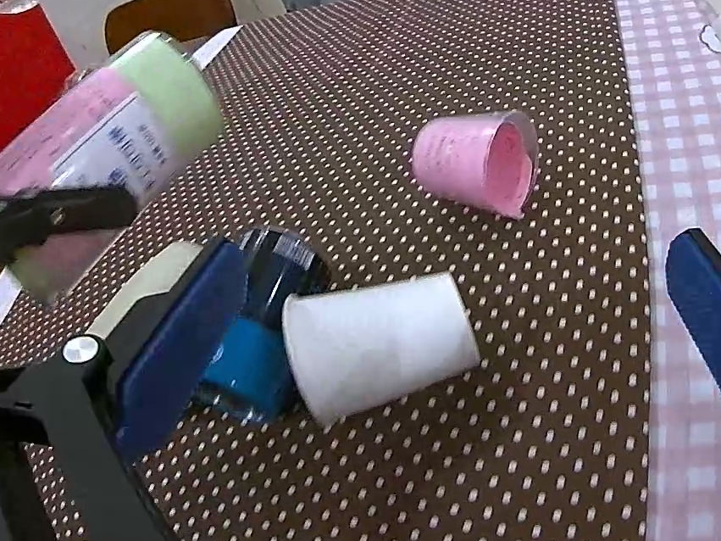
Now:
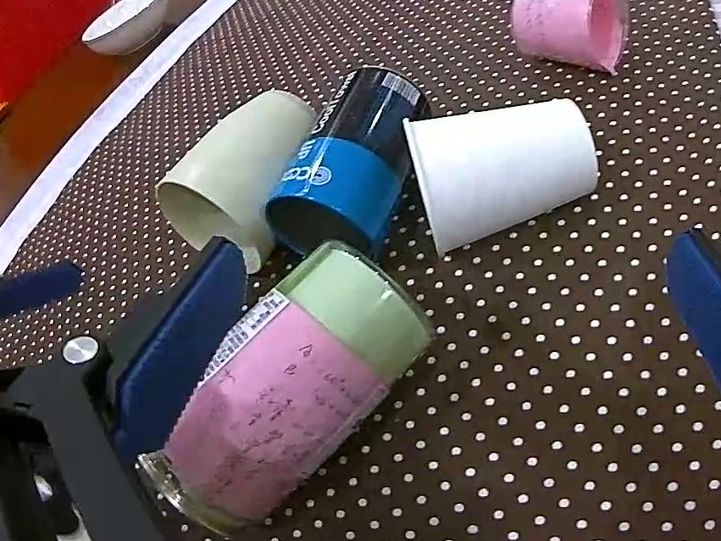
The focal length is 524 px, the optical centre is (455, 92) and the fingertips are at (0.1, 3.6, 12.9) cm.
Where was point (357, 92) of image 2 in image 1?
[253, 257]
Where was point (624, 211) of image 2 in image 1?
[513, 380]
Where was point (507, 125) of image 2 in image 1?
[386, 307]
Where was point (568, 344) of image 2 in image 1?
[448, 509]
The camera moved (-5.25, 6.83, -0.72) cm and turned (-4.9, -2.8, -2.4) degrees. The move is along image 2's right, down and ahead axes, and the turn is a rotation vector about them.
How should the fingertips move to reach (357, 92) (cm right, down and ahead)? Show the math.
Match in image 1: (253, 257)
Lens distortion: too large to triangulate
Depth ~ 29.9 cm
Right of the camera = (x - centre x) * depth / focal length = (357 - 455) * 29.9 / 524 = -5.6 cm
Down from the camera = (y - centre y) * depth / focal length = (92 - 92) * 29.9 / 524 = 0.0 cm
Offset = (right, down, depth) - fingertips = (-5.6, 0.0, 29.9) - (0.1, 3.6, 12.9) = (-5.7, -3.6, 17.0) cm
Between the fingers? no
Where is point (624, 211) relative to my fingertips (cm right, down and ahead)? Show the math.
Match in image 1: (513, 380)
Lens distortion: too large to triangulate
Depth ~ 26.0 cm
Right of the camera ~ 8.9 cm
Down from the camera ~ 6.2 cm
Offset = (right, down, depth) - fingertips = (8.9, 6.2, 26.0) - (0.1, 3.6, 12.9) = (8.8, 2.6, 13.1) cm
Between the fingers? no
